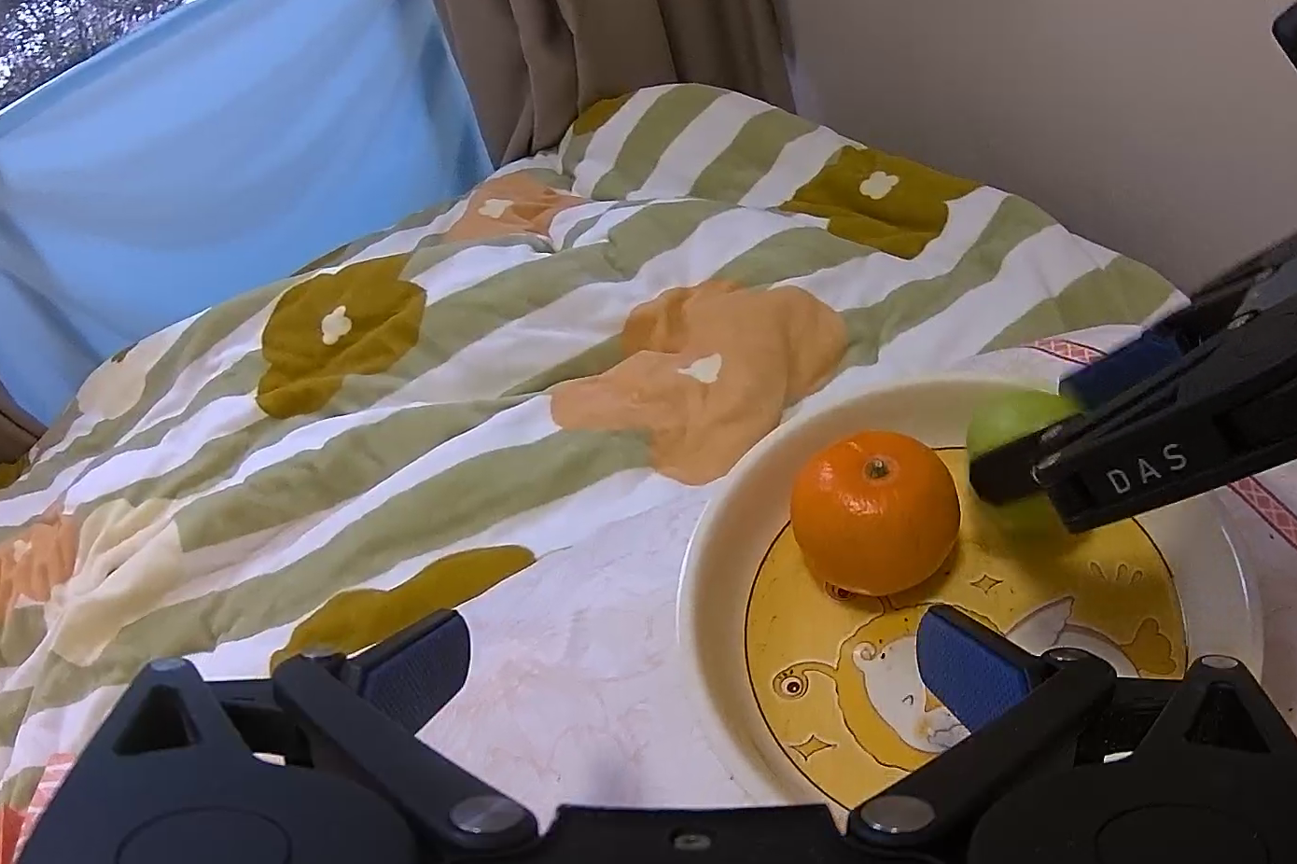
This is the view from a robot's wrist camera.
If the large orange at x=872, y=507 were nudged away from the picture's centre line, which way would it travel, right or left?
Right
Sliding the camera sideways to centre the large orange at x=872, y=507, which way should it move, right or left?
Right
